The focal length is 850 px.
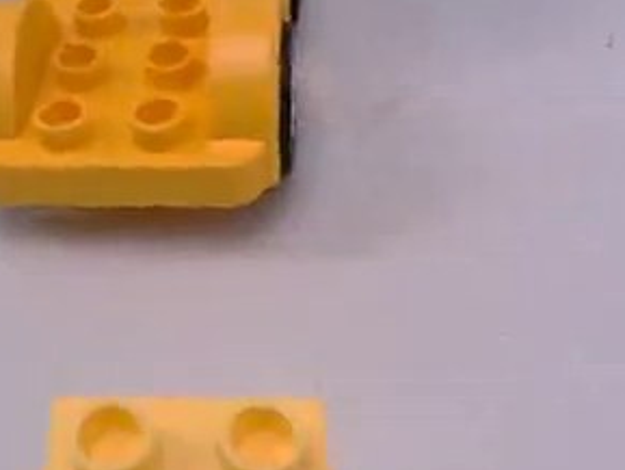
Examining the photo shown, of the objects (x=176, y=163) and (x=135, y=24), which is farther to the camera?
(x=135, y=24)

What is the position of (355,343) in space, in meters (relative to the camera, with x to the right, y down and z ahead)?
(0.007, 0.018, 0.141)

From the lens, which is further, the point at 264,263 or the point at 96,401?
the point at 264,263

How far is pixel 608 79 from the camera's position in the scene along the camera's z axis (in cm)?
18.8

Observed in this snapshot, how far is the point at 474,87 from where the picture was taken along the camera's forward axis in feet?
0.613

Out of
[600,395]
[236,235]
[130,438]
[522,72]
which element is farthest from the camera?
[522,72]

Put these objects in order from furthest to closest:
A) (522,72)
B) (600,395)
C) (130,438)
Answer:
(522,72)
(600,395)
(130,438)

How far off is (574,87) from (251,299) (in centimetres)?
8.5

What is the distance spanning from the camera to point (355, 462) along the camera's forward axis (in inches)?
4.97

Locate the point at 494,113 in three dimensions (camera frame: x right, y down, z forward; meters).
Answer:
(0.036, -0.024, 0.181)

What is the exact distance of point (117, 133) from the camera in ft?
0.470

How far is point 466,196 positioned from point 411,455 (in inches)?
2.22

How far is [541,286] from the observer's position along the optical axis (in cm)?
15.0

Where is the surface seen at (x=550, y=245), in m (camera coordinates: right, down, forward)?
(0.041, 0.002, 0.156)

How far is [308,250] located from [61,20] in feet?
0.211

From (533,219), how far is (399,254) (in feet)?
0.084

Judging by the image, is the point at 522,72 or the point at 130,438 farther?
the point at 522,72

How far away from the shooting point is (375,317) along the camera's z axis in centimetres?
14.5

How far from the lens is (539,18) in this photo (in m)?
0.204

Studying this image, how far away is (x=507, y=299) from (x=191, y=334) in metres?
0.053

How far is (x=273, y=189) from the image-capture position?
0.546 ft

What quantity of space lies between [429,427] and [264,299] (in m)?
0.036

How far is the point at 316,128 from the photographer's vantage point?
0.587ft
